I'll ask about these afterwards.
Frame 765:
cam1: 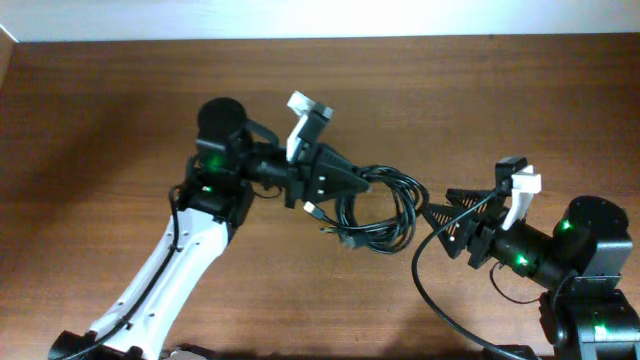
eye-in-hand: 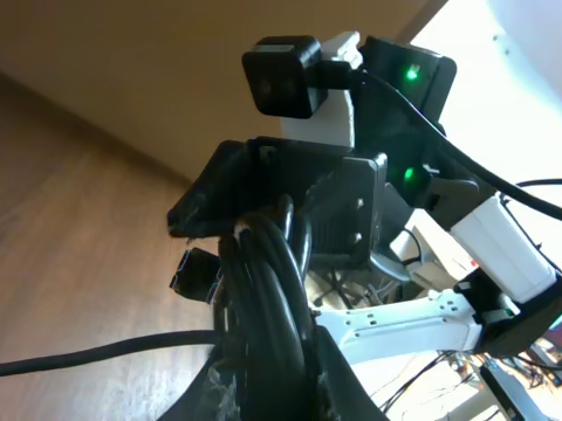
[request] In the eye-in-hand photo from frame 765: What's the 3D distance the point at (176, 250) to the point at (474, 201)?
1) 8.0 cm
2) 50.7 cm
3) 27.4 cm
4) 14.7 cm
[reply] 2)
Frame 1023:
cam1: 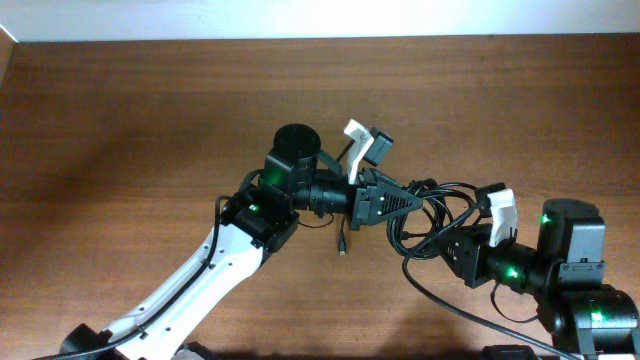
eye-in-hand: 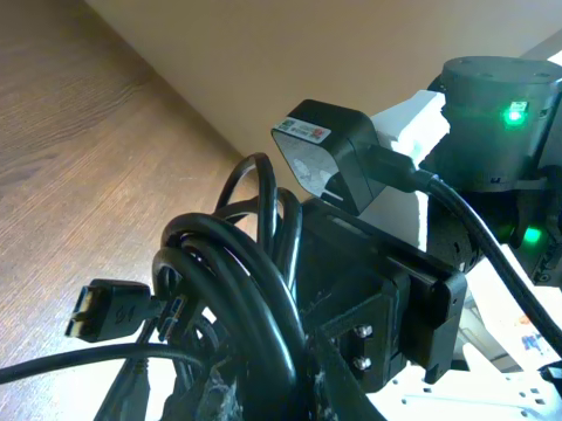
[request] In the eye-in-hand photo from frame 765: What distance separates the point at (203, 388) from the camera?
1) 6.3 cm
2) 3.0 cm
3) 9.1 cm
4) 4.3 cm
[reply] 1)
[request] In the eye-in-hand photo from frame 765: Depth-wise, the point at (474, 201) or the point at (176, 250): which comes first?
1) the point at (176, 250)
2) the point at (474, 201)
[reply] 2)
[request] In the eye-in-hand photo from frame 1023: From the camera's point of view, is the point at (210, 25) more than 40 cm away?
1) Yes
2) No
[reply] 1)
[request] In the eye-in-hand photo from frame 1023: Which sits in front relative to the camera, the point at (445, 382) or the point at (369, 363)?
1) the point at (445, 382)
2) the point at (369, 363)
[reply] 2)
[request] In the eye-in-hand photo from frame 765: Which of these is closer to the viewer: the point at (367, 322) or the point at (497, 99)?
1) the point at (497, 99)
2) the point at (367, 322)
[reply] 2)
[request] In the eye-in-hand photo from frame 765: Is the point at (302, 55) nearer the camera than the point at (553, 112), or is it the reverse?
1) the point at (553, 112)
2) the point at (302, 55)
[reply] 2)
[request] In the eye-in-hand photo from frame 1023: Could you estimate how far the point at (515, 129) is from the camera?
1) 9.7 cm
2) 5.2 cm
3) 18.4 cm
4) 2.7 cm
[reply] 3)
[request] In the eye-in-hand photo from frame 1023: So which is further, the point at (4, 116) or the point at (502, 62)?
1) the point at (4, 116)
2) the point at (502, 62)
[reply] 1)
